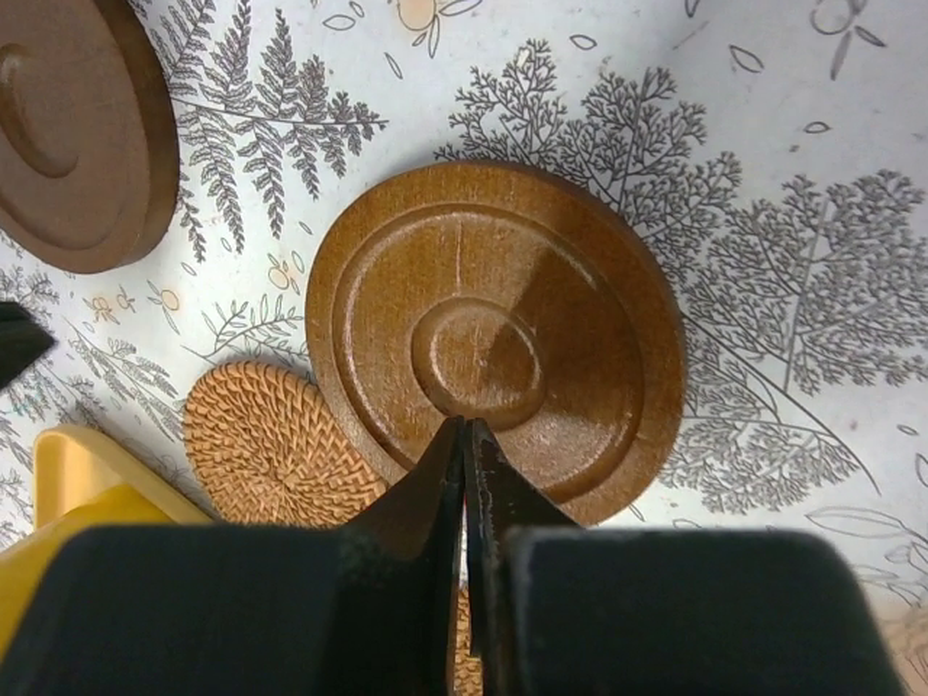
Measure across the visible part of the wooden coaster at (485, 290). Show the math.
Physical span ≈ 10.4 cm
Edge pixels: (309, 292), (683, 373)
Span in the image = √((683 - 309)² + (373 - 292)²) = 383 px
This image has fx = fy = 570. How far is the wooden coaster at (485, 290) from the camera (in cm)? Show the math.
Depth = focal length · physical span / span in the image = 570 · 10.4 / 383 = 15.5 cm
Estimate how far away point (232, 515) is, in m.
0.24
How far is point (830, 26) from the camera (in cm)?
10.3
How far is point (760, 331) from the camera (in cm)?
13.0
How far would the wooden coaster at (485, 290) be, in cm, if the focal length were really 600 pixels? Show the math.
Depth = focal length · physical span / span in the image = 600 · 10.4 / 383 = 16.3 cm
